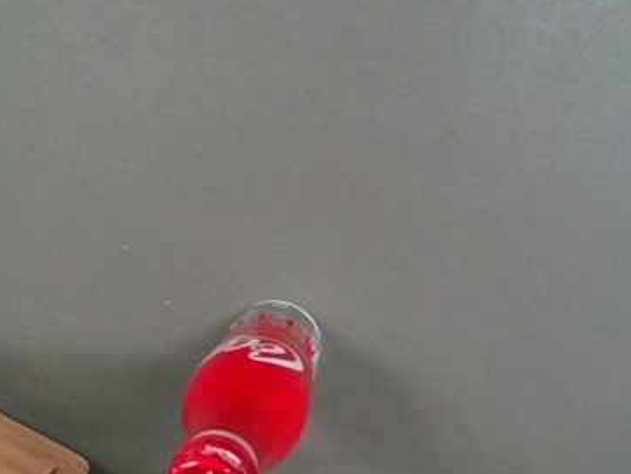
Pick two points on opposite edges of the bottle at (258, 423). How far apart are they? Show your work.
Real size ~ 4.8 cm
Edge pixels: (185, 399), (299, 437)
Size in the image = sqrt((299 - 185)**2 + (437 - 399)**2) = 120 px
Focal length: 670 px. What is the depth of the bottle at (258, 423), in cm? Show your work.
Depth = focal length * real size / size in the image = 670 * 4.8 / 120 = 26.8 cm
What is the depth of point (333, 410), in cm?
40.0
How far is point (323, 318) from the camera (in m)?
0.388
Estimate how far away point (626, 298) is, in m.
0.377
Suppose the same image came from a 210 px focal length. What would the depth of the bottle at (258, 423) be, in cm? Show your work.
Depth = focal length * real size / size in the image = 210 * 4.8 / 120 = 8.4 cm
